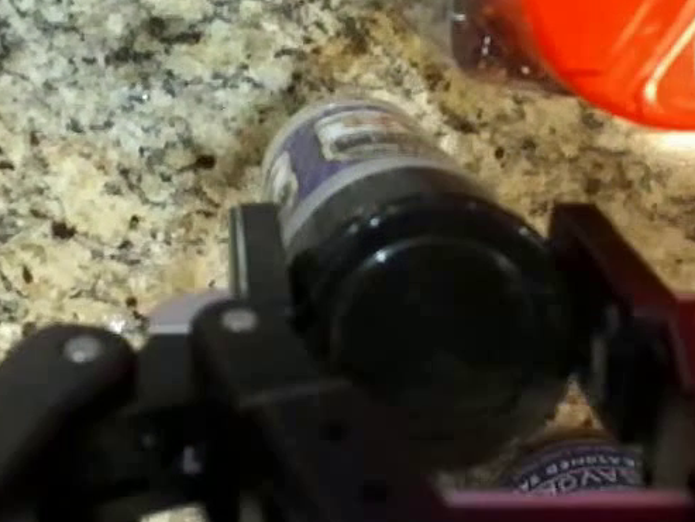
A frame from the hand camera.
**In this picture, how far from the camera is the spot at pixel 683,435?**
about 0.120 m

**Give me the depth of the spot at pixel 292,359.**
about 0.119 m

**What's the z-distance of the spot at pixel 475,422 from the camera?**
about 0.158 m

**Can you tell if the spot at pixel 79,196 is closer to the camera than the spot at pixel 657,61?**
no

